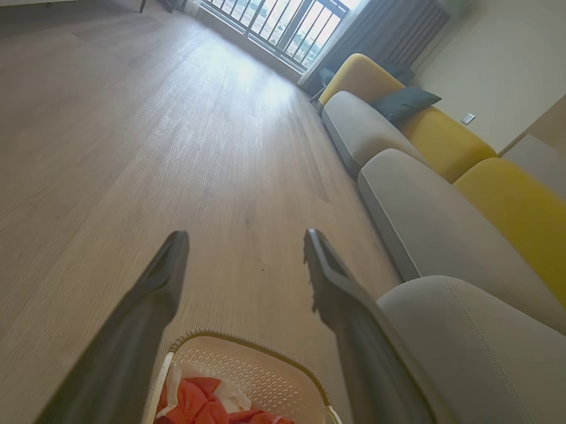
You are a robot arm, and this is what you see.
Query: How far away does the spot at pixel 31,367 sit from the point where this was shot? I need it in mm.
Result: approx. 407 mm
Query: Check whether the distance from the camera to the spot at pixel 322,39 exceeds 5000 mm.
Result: no
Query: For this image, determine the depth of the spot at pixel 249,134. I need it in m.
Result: approx. 1.580 m
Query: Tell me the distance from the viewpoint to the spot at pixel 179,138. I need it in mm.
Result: approx. 1134 mm
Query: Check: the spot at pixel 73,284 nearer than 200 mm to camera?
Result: no
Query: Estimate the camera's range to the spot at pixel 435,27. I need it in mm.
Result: approx. 3328 mm
